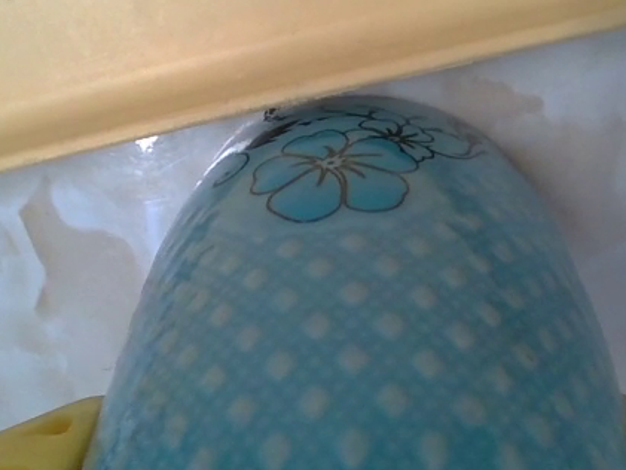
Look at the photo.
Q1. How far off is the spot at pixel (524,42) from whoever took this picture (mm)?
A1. The spot at pixel (524,42) sits about 96 millimetres away.

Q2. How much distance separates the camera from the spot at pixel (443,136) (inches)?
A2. Depth: 4.0 inches.

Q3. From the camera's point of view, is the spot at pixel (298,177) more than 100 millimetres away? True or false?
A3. false

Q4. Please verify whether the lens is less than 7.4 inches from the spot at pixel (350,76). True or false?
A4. true

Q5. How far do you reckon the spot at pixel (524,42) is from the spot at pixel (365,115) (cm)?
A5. About 2.9 centimetres, straight-line.

